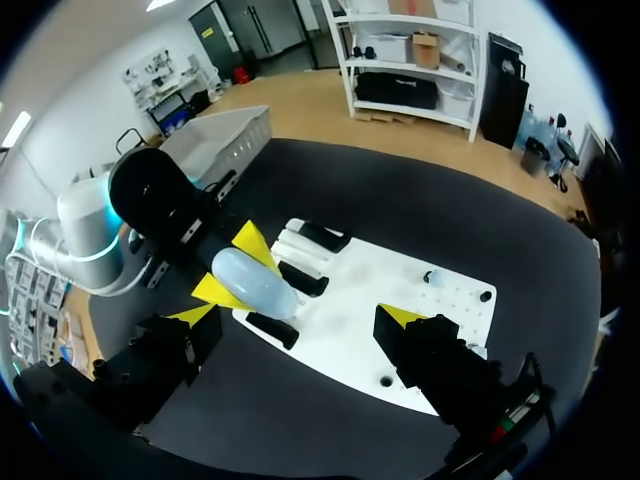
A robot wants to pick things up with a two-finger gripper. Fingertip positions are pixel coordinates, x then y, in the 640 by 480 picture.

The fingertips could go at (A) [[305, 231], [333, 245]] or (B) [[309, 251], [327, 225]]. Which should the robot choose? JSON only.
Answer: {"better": "B", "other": "finger_hits_object"}

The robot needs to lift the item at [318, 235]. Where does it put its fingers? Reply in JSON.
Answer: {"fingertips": [[317, 255], [333, 228]]}

